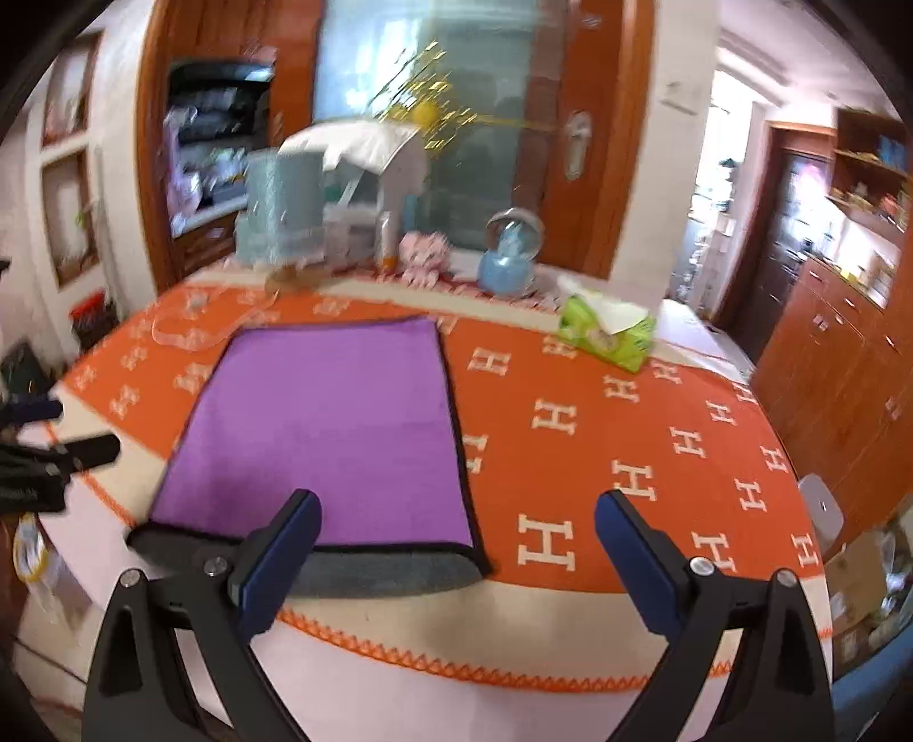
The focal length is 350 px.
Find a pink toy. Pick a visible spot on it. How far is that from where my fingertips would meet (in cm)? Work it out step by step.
Where the fingertips would meet: pixel (460, 488), depth ~ 12.9 cm
Pink toy: pixel (423, 253), depth ~ 57.5 cm
Ahead = object depth - fingertip depth = 57.5 - 12.9 = 44.6 cm
Right of the fingertips ~ -6.2 cm
Down from the fingertips ~ -27.9 cm
Distance = sqrt(ahead**2 + right**2 + down**2) = sqrt(44.6**2 + (-6.2)**2 + (-27.9)**2) = 53.0 cm
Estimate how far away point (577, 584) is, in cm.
22.4
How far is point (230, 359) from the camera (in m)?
0.374
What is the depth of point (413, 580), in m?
0.203
